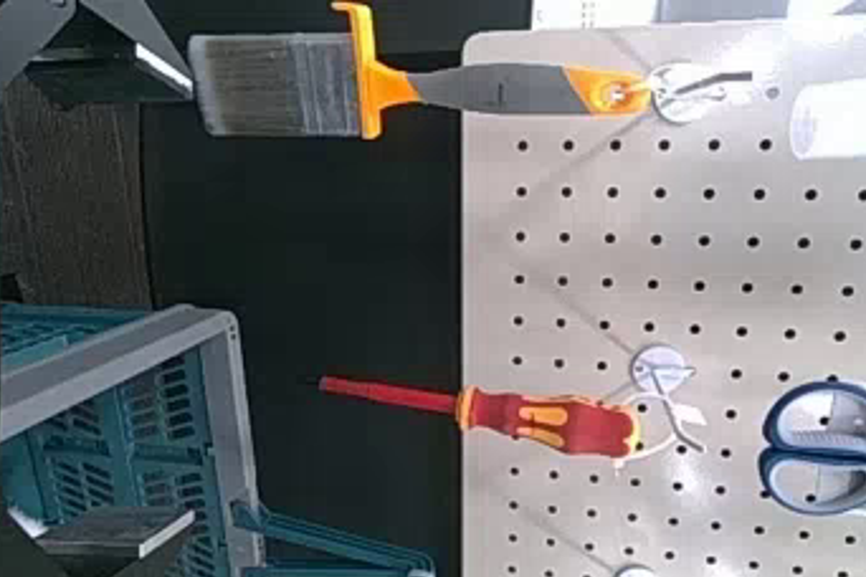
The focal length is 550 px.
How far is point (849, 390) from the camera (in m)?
0.267
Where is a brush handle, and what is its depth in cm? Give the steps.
Pixel: (489, 87)
Edges: (411, 85), (646, 92)
Size in the image = √((646 − 411)² + (92 − 85)²) = 235 px
True size ≈ 11.5 cm
Depth = focal length × true size ÷ size in the image = 550 × 11.5 ÷ 235 = 26.9 cm
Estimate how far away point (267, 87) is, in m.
0.281
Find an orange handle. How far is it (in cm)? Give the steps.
Pixel: (578, 426)
Edges: (456, 412), (638, 432)
Size in the image = √((638 − 456)² + (432 − 412)²) = 183 px
True size ≈ 9.9 cm
Depth = focal length × true size ÷ size in the image = 550 × 9.9 ÷ 183 = 29.8 cm
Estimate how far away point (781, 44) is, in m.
0.312
